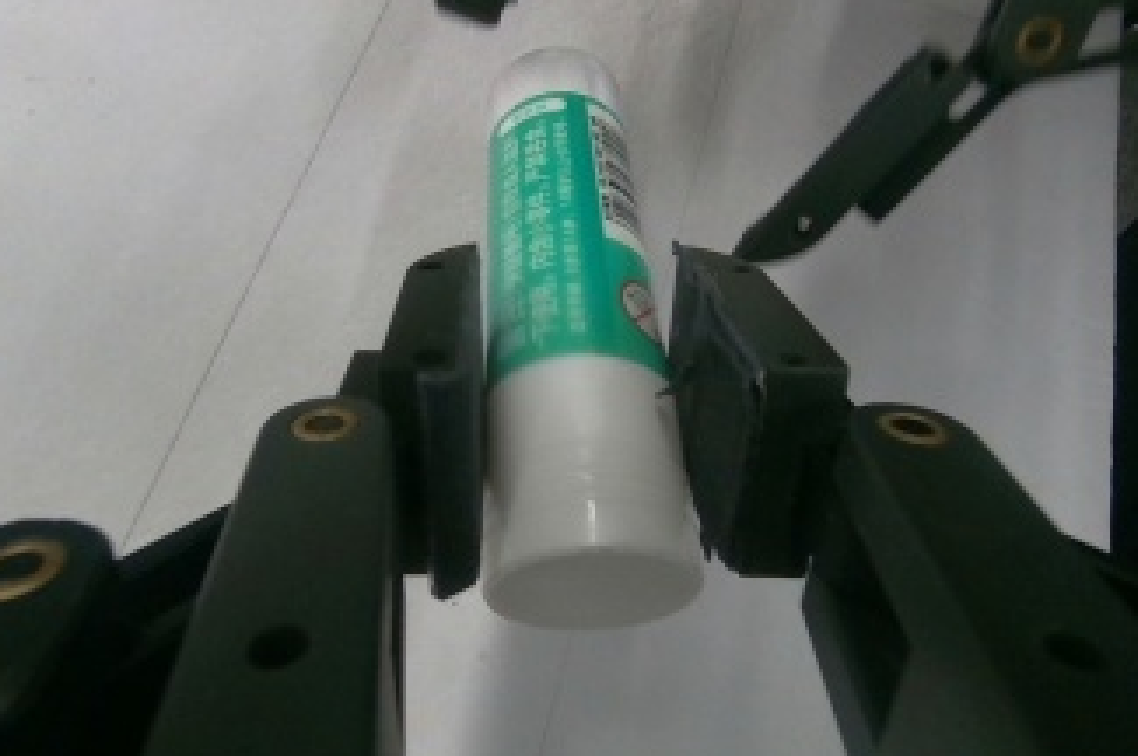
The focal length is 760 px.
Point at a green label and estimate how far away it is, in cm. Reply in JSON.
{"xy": [569, 271], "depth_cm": 9.1}
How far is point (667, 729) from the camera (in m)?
0.149
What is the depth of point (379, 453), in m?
0.071
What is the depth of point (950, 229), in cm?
19.1
